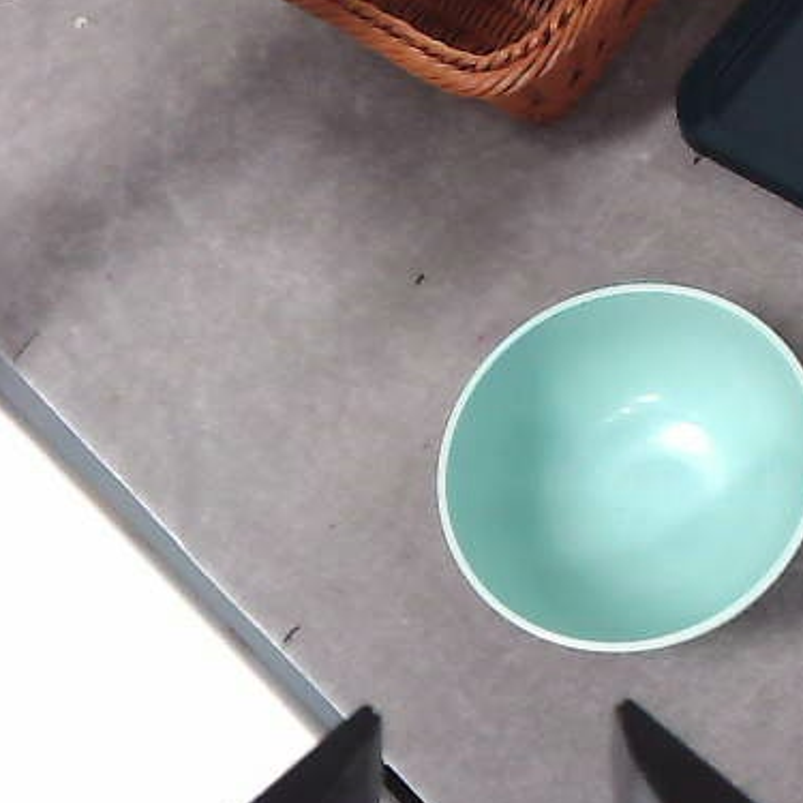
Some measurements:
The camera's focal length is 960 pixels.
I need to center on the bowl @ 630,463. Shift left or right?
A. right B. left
A. right
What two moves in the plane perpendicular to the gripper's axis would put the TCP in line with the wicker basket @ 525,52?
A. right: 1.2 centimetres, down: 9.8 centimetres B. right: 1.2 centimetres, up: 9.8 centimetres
B. right: 1.2 centimetres, up: 9.8 centimetres
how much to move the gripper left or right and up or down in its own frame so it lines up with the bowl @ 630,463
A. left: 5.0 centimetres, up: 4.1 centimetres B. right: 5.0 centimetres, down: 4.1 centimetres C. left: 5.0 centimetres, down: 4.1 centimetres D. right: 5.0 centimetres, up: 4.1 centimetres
B. right: 5.0 centimetres, down: 4.1 centimetres
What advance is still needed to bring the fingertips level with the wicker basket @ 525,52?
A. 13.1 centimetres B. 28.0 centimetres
B. 28.0 centimetres
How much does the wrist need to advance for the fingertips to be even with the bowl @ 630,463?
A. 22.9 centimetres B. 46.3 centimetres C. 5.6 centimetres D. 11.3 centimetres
A. 22.9 centimetres
